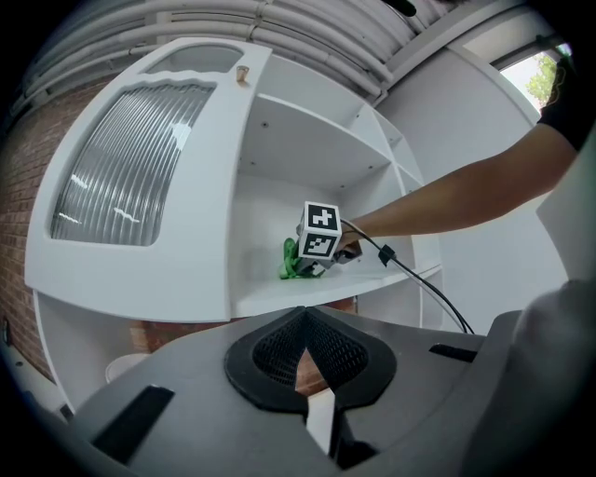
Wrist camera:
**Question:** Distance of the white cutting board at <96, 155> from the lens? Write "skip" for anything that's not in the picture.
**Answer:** skip

